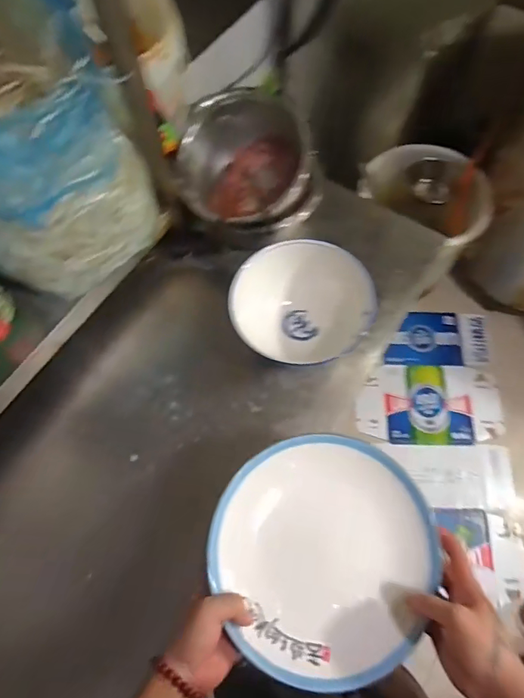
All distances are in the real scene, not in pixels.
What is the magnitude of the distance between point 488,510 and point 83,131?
4.778ft

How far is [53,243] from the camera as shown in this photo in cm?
62.1

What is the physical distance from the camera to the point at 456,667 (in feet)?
1.32

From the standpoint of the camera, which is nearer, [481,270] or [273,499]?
[273,499]

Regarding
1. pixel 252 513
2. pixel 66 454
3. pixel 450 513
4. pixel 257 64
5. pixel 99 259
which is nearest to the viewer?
pixel 252 513

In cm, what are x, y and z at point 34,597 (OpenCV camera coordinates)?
(-35.1, 38.8, 71.4)

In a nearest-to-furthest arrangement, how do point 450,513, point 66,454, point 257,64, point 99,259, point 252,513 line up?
point 252,513
point 99,259
point 66,454
point 450,513
point 257,64

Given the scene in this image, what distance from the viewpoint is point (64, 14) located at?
22.26 inches

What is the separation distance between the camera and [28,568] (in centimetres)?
71.7

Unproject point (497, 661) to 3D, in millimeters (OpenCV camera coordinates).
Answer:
(205, 273, 376)

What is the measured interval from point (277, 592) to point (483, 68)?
65.40 inches

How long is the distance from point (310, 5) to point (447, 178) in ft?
2.07

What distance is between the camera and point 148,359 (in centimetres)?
82.5

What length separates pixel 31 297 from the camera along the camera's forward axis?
2.305ft

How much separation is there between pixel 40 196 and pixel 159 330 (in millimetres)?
344

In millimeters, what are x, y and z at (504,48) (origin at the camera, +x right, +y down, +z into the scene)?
(740, -913, 1381)

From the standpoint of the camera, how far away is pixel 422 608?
17.14 inches

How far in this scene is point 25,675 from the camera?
2.204 ft

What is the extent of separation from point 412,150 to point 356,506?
1.17 m

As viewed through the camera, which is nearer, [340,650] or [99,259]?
[340,650]

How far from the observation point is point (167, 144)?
74.5 cm

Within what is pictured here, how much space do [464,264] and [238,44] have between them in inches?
37.81
